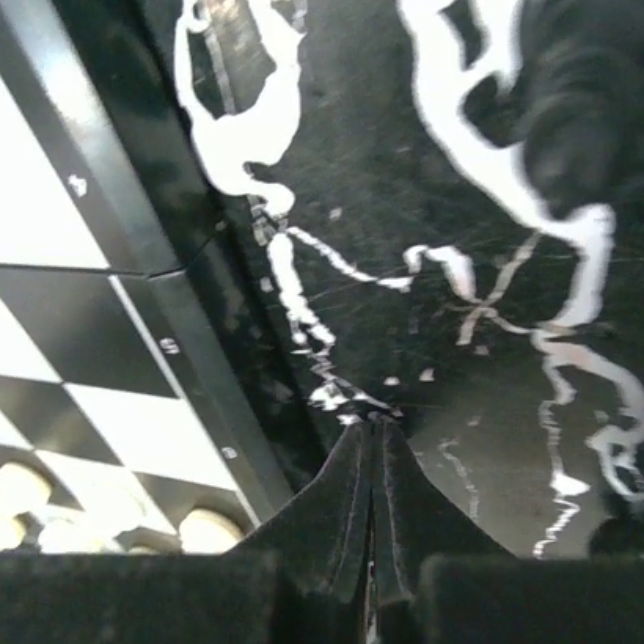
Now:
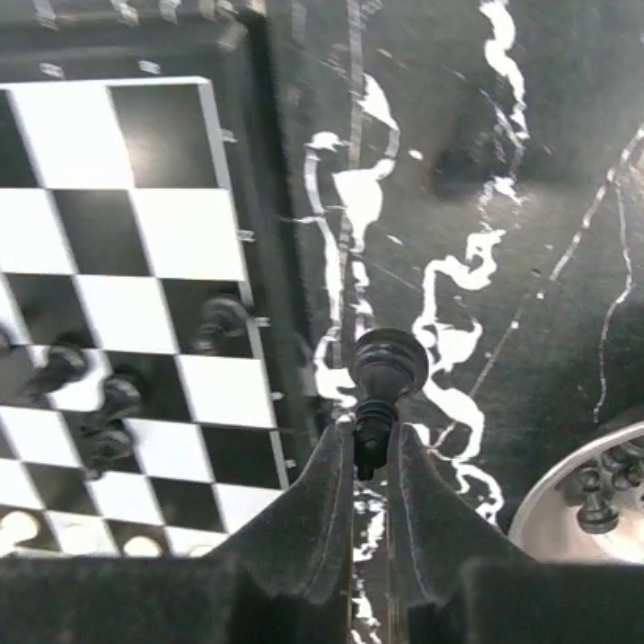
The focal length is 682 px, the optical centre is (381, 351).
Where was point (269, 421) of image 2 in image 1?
[94, 253]
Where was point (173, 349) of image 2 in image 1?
out of view
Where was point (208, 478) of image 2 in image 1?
[54, 375]
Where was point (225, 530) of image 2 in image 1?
[120, 462]
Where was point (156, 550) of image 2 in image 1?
[39, 482]
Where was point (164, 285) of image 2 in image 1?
out of view
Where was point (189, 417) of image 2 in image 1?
out of view
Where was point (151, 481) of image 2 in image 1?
out of view
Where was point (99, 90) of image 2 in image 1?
out of view
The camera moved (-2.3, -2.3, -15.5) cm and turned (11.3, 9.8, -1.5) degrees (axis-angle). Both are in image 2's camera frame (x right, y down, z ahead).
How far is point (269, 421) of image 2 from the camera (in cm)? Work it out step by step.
Same point in image 1: (94, 253)
Lens distortion: small
With the camera's turn undone = (94, 253) rotated by (-11.3, -9.8, 1.5) degrees = (-51, 376)
Disparity in x = -51 - 269 = -320 px
Pixels from centre = -51 - 381 = -432 px
Depth = (focal length * move right - pixels from centre * move ahead) / disparity = (682 * (-2.3) - (-432) * (-15.5)) / (-320) = (-1568.6 - 6696) / (-320) = -8264.6 / (-320) = 25.8 cm
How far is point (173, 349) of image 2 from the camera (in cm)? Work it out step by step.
Same point in image 1: out of view, so can't triangulate
Depth ≈ 24.8 cm
